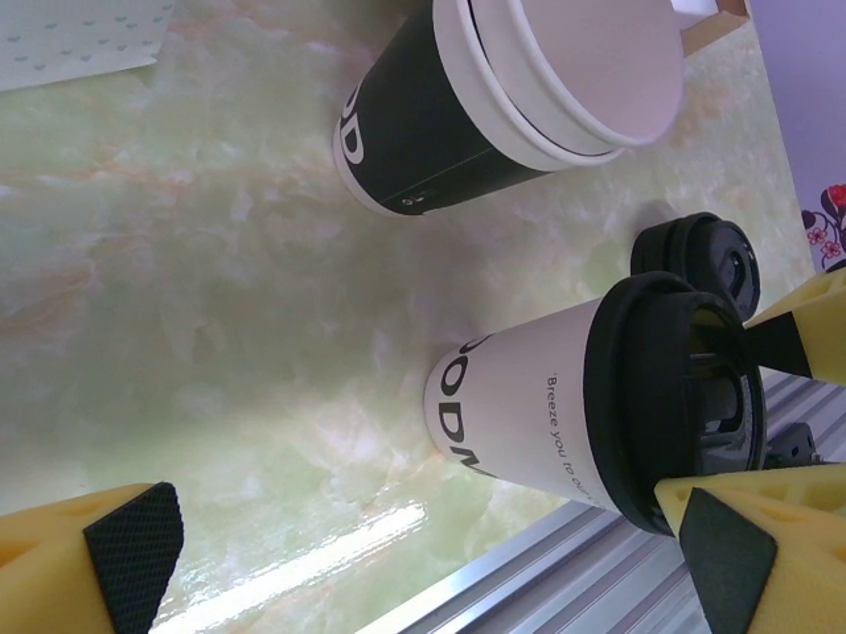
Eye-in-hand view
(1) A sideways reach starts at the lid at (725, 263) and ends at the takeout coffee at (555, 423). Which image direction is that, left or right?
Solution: Left.
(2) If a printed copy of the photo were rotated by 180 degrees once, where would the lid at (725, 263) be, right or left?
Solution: Left.
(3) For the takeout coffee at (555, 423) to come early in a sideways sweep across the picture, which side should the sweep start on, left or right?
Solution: Right.
